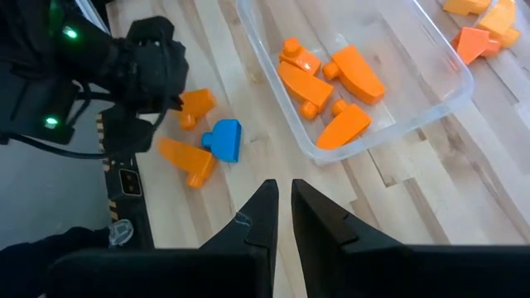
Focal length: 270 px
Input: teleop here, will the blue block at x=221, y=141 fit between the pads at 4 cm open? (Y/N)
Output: N
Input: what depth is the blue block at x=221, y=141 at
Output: 41.7 cm
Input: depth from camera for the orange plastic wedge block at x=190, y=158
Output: 41.7 cm
